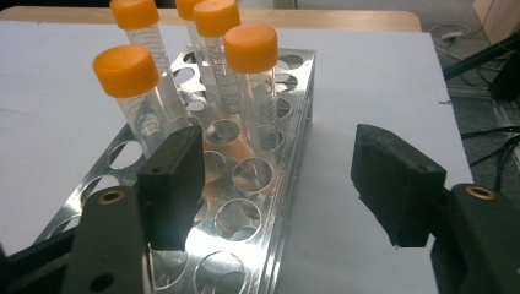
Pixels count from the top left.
Question: Pushing it away from the image centre, which direction does the orange cap at column 125, row 70 go: left or right?
Answer: left

Question: Quick one: tapping the orange-capped tube at column 249, row 39 to move it farther from the orange cap at column 125, row 70. left or right side, as seen in the image?
Answer: left

